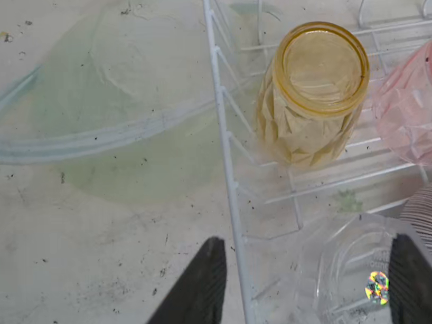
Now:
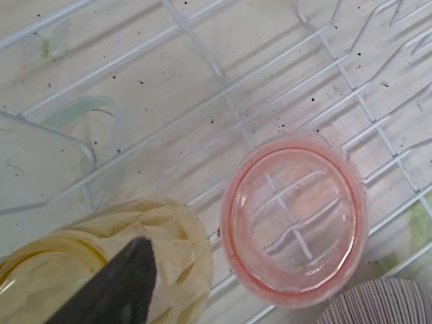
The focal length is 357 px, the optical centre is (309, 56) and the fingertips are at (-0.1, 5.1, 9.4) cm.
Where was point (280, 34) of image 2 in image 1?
[405, 17]
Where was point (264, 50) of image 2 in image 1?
[393, 22]
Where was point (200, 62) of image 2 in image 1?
[347, 13]
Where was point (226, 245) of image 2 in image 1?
[431, 69]
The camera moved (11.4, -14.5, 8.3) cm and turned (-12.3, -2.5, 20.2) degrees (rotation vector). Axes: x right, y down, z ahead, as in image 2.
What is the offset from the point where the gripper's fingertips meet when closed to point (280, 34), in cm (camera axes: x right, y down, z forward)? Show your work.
Match in image 1: (405, 17)
Lens distortion: small
Corrected for the turn = (405, 17) rotated by (12.3, 2.5, -20.2) degrees = (393, -100)
Parallax in y = -100 - 34 = -134 px
Pixels from centre = -100 - 56 = -156 px
Depth = (focal length × move down - pixels from centre × move ahead) / parallax = (357 × (-14.5) - (-156) × 8.3) / (-134) = (-5176.5 - (-1294.8)) / (-134) = -3881.7 / (-134) = 29.0 cm
Right of the camera = (x - centre x) × depth / focal length = (280 - 309) × 29.0 / 357 = -2.4 cm
Down from the camera = (y - centre y) × depth / focal length = (34 - 56) × 29.0 / 357 = -1.8 cm
Offset = (right, down, depth) - fingertips = (-2.4, -1.8, 29.0) - (-0.1, 5.1, 9.4) = (-2.3, -6.9, 19.6) cm
Between the fingers? no
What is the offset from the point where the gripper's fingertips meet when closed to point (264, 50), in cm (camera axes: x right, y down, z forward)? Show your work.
Match in image 1: (393, 22)
Lens distortion: small
Corrected for the turn = (393, 22) rotated by (12.3, 2.5, -20.2) degrees = (382, -90)
Parallax in y = -90 - 50 = -140 px
Pixels from centre = -90 - 56 = -146 px
Depth = (focal length × move down - pixels from centre × move ahead) / parallax = (357 × (-14.5) - (-146) × 8.3) / (-140) = (-5176.5 - (-1211.8)) / (-140) = -3964.7 / (-140) = 28.3 cm
Right of the camera = (x - centre x) × depth / focal length = (264 - 309) × 28.3 / 357 = -3.6 cm
Down from the camera = (y - centre y) × depth / focal length = (50 - 56) × 28.3 / 357 = -0.5 cm
Offset = (right, down, depth) - fingertips = (-3.6, -0.5, 28.3) - (-0.1, 5.1, 9.4) = (-3.5, -5.6, 18.9) cm
Between the fingers? no
